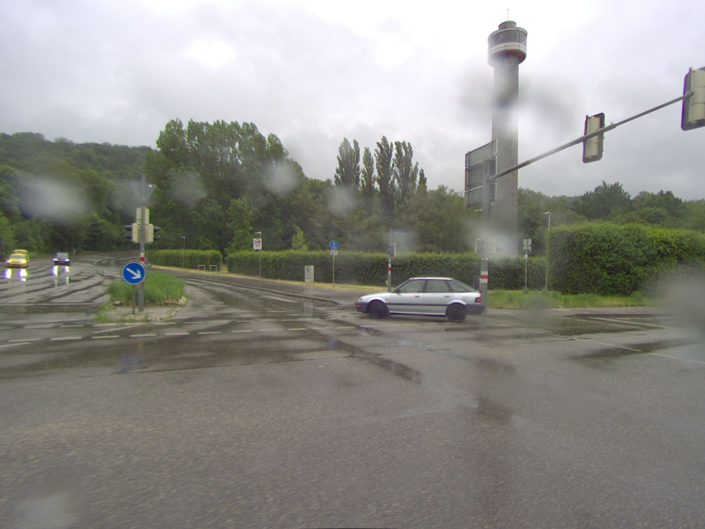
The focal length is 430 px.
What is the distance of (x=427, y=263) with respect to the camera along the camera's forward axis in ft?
108

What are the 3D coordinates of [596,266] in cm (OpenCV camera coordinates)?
(1371, 13, 2435)

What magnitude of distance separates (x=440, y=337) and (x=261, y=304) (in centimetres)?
3320

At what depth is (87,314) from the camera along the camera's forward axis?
12143 mm

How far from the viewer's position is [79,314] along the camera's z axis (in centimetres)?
1201

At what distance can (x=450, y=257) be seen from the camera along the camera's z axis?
1279 inches

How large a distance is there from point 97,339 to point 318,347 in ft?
57.3

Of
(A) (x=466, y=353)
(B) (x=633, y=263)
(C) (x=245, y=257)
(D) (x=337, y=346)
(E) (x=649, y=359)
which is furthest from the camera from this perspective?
(C) (x=245, y=257)

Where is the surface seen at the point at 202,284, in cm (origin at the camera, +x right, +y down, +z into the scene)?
(-452, 60, 1305)

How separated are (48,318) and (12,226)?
84.8m

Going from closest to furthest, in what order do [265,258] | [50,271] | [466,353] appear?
[50,271] → [466,353] → [265,258]

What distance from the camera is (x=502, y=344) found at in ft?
28.6

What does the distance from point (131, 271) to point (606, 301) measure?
63.4 ft

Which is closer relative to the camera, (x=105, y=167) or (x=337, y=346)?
(x=105, y=167)

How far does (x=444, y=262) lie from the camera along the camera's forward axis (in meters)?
32.6

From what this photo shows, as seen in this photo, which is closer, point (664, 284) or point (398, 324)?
point (398, 324)

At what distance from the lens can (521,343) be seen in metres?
8.89

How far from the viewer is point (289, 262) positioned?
132 feet

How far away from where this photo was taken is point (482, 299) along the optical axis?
1335 centimetres

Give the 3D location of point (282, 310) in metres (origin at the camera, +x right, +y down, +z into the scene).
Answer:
(-6.62, 4.15, 41.12)

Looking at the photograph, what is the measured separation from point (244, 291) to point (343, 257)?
55.8ft

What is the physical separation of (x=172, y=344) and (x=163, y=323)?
0.64 m

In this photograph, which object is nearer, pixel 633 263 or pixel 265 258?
pixel 633 263
